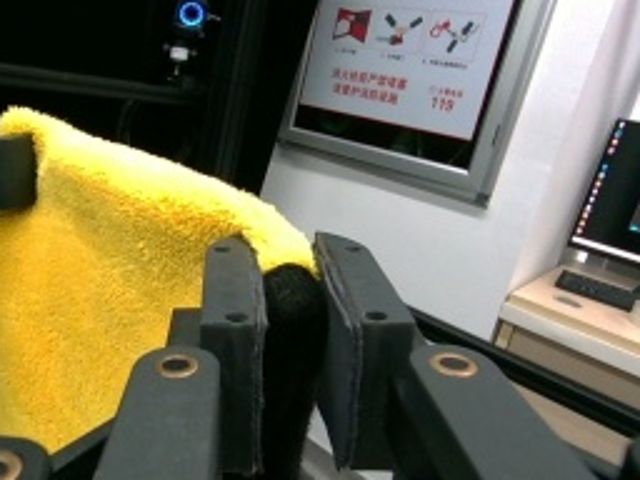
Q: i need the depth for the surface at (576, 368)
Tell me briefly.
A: Roughly 4.1 ft.
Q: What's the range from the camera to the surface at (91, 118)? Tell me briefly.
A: Maybe 4.0 ft.
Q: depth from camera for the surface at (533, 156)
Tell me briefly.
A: About 4.1 ft.
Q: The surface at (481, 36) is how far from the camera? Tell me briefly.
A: Roughly 4.2 ft.
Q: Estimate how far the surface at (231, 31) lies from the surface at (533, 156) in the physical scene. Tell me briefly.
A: roughly 2.4 ft
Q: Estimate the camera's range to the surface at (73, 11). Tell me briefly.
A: Maybe 3.5 ft.
